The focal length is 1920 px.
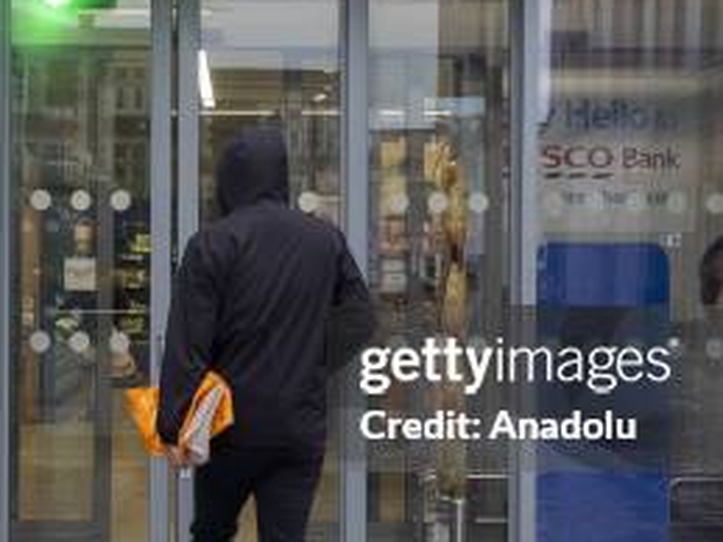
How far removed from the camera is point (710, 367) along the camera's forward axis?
764cm

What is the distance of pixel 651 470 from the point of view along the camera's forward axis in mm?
7649

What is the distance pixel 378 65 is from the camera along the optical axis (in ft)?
24.9

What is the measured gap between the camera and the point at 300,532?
6037 mm

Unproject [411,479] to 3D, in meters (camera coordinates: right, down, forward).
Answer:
(0.19, 0.82, 7.65)

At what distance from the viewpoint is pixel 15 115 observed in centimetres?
752

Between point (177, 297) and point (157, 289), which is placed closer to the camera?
point (177, 297)

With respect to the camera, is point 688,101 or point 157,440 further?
point 688,101

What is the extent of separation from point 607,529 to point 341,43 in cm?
215

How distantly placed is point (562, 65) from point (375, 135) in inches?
30.3

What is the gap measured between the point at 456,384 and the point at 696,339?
36.9 inches

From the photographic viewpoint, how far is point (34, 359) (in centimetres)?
754

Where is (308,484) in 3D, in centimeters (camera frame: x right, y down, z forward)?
(-17, 66, 602)

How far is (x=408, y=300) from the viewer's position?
762 cm

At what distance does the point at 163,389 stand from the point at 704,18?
9.54ft

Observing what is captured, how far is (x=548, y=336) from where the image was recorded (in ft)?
24.8

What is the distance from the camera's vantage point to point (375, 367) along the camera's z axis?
25.1 feet

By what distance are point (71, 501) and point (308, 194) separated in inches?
60.7

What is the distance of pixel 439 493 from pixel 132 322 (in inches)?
54.4

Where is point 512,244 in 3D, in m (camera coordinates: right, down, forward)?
(0.58, -0.10, 7.57)

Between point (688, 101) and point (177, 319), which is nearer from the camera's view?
point (177, 319)
